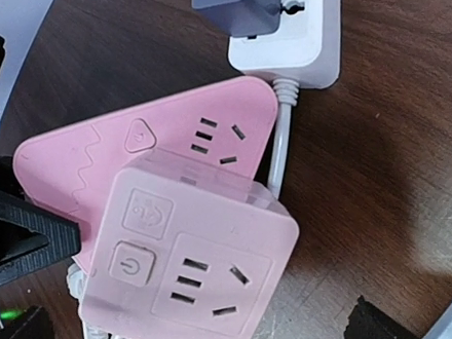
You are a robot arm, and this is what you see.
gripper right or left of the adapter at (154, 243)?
right
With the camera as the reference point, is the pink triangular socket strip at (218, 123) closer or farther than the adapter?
farther
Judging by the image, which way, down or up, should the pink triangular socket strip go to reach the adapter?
down
